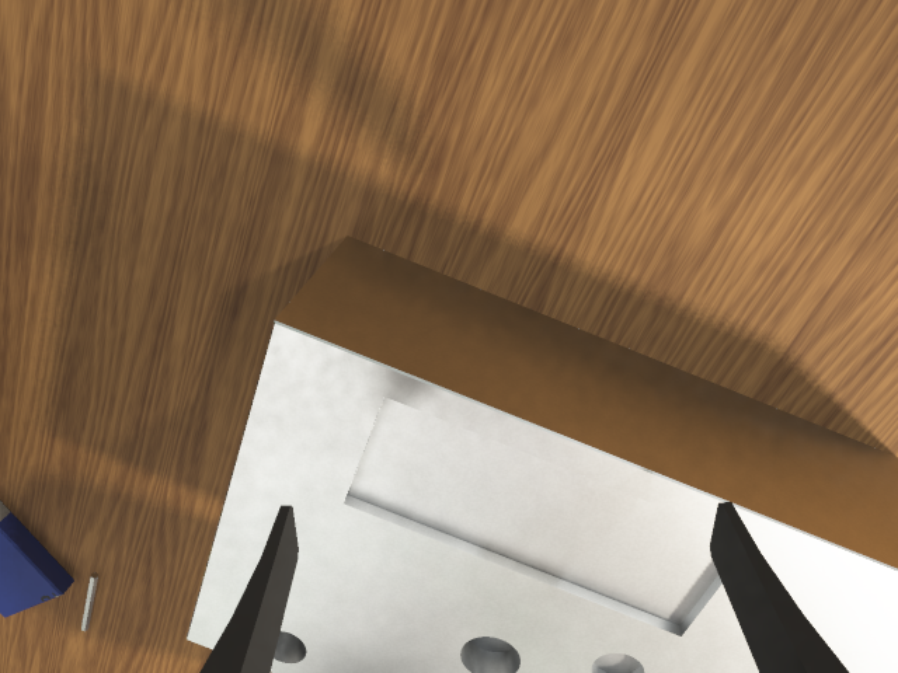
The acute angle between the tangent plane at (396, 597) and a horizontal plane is 0 degrees.
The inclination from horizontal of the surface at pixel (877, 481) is 90 degrees.
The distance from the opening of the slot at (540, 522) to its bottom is 4 mm.
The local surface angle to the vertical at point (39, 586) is 89 degrees.
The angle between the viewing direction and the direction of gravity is 28 degrees.
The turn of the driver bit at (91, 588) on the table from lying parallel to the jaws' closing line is 69 degrees.
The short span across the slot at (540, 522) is 37 mm.
